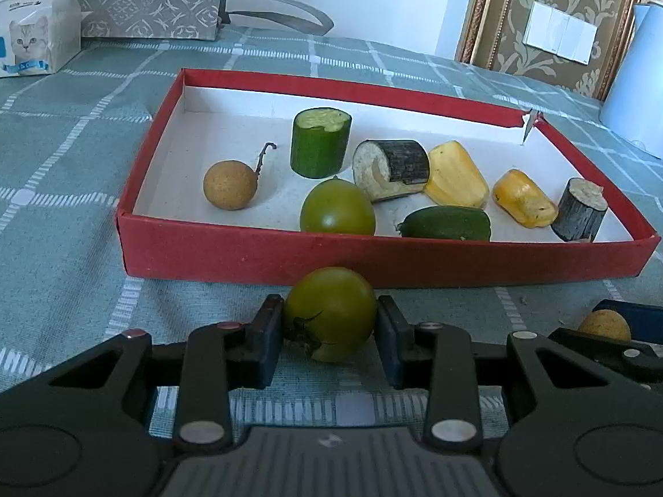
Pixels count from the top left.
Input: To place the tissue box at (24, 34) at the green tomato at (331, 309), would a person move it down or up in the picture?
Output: down
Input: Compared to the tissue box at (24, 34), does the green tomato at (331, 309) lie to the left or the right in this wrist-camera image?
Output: right
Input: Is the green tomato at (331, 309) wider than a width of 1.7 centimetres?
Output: yes
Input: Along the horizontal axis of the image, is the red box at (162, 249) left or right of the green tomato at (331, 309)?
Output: left
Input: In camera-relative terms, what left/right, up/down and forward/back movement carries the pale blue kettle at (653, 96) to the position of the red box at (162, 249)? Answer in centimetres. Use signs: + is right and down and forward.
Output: [-56.1, +18.1, -33.8]
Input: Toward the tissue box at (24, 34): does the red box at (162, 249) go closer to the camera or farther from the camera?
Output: farther
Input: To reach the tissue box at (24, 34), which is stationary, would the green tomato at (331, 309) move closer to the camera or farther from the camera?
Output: farther
